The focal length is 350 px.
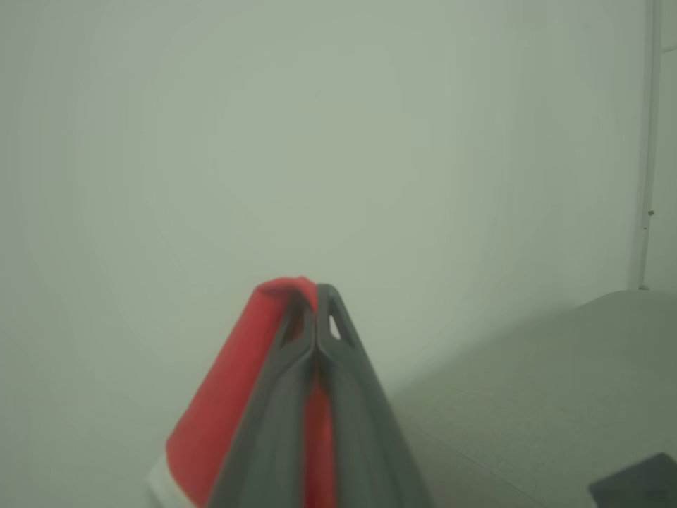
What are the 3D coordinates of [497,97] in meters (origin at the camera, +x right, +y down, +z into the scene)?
(0.353, -0.348, 0.782)

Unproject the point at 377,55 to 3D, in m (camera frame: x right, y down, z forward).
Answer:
(0.074, -0.371, 0.655)

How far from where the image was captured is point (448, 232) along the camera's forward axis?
2.498 ft

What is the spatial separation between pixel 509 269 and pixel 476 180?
0.24m

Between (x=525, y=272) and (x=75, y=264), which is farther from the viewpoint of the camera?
(x=525, y=272)

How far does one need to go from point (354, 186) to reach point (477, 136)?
0.33 meters

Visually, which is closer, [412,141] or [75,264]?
[75,264]

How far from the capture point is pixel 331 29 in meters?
0.60

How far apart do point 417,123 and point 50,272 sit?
68.7 cm

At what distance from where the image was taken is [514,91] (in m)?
0.79

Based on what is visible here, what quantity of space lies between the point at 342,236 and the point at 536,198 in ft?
1.72

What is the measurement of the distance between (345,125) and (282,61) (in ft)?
0.50

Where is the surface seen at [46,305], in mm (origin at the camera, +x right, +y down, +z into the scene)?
(-394, 68, 434)

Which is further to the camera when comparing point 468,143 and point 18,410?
point 468,143

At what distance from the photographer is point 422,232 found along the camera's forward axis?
75.2 cm

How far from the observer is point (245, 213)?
0.57 metres

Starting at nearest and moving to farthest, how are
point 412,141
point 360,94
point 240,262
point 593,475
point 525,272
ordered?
point 593,475 → point 240,262 → point 360,94 → point 412,141 → point 525,272

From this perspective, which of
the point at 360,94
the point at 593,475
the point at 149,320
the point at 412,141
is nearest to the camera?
the point at 593,475

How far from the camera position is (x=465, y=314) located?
84.2 cm

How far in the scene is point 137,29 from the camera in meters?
0.45

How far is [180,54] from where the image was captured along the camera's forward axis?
19.16 inches

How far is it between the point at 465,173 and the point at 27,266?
0.81 meters

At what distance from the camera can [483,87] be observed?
777mm
